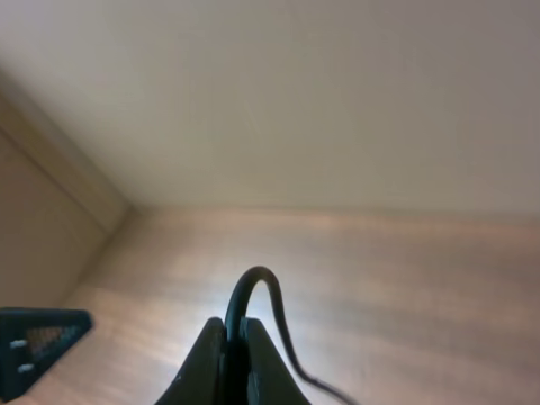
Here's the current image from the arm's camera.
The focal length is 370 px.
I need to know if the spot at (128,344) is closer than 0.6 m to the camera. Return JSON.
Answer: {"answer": false}
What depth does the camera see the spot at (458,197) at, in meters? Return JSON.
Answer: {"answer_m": 0.615}
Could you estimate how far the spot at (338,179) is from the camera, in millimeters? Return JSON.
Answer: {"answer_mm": 681}
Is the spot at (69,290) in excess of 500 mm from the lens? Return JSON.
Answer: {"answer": true}
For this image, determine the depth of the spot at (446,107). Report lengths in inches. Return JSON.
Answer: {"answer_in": 19.6}
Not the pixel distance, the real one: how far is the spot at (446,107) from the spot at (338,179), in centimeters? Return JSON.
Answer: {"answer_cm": 22.8}
